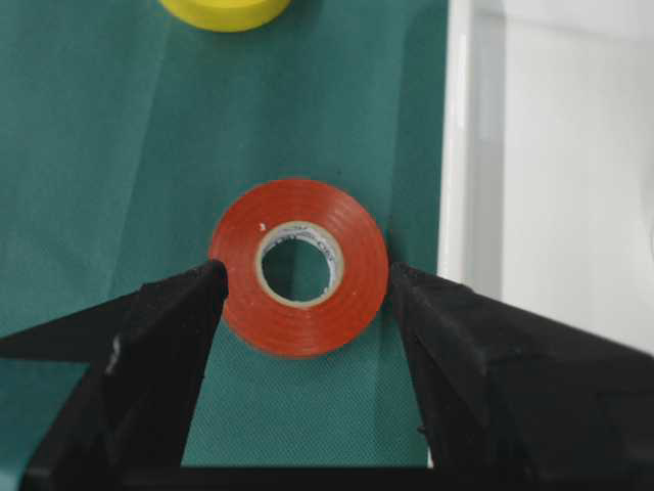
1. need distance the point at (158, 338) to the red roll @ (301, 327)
Approx. 16.3cm
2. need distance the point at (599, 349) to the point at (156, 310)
Approx. 6.9cm
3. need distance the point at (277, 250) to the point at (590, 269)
Approx. 14.6cm
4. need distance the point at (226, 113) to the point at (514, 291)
Approx. 15.5cm
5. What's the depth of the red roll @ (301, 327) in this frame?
Approx. 26.7cm
